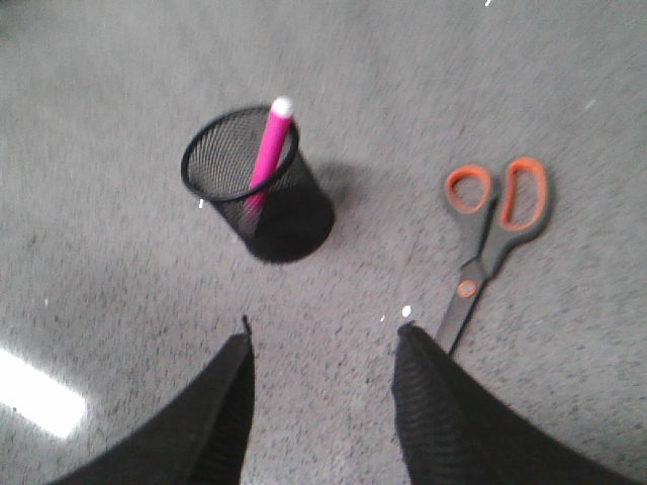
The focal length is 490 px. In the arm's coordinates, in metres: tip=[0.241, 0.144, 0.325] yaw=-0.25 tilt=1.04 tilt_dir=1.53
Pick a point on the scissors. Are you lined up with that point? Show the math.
Scissors: at (490, 234)
Going straight down, the gripper lands: below the image
Gap right in the image: about 0.054 m
Gap up in the image: about 0.160 m
Image right, in the arm's axes = (cos(yaw), sin(yaw)) = (cos(-0.25), sin(-0.25)) = (0.969, -0.247)
Image up, in the arm's axes = (-sin(yaw), cos(yaw)) = (0.247, 0.969)
Move = gap right * image right + gap up * image up = 0.054 * (0.969, -0.247) + 0.160 * (0.247, 0.969) = (0.092, 0.142) m
Target = tip + move = (0.241, 0.144) + (0.092, 0.142) = (0.333, 0.286) m
Length of the move = sqrt(0.092^2 + 0.142^2) = 0.169 m
Lined up (within 0.02 m)? 0.169 >= 0.02, so no
